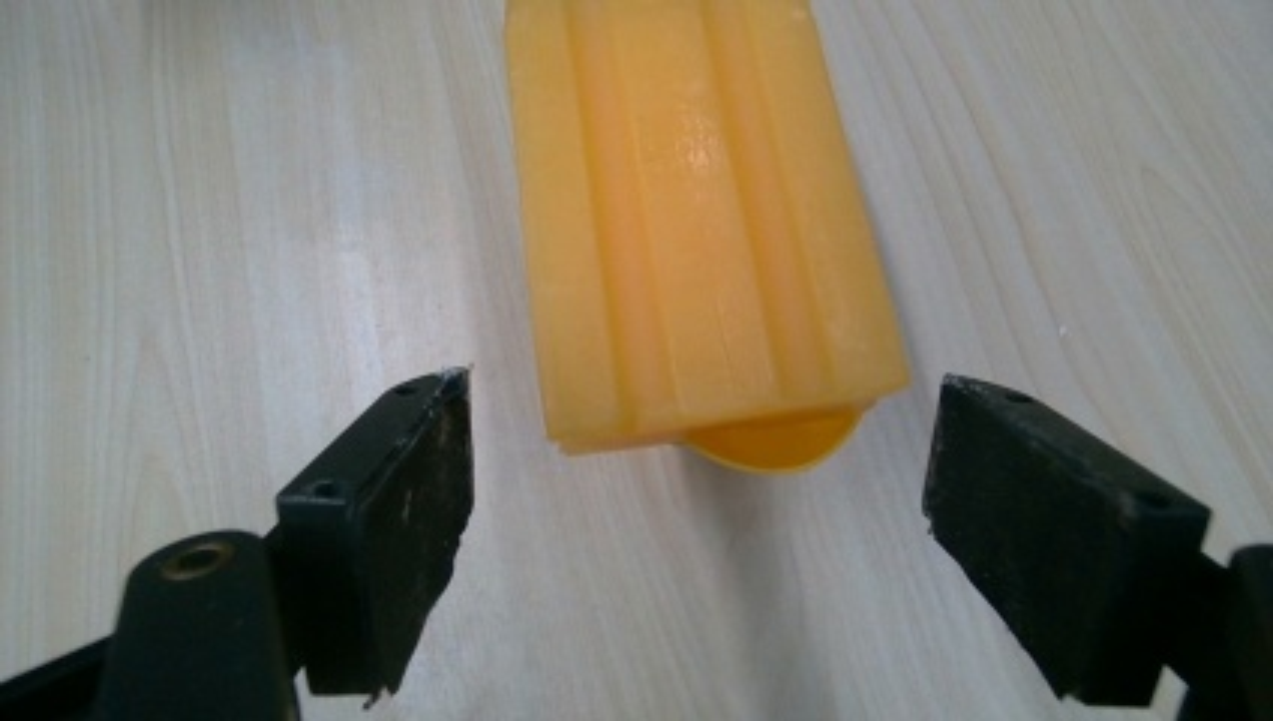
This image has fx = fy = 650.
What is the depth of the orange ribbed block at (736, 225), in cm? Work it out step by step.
True span: about 6.9 cm
Endpoints: (525, 248), (862, 212)
Span in the image = sqrt((862 - 525)^2 + (248 - 212)^2) = 339 px
Distance = focal length * true span / span in the image = 650 * 6.9 / 339 = 13.2 cm
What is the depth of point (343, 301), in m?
0.225
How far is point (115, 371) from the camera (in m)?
0.221
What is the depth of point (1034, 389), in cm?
20.8
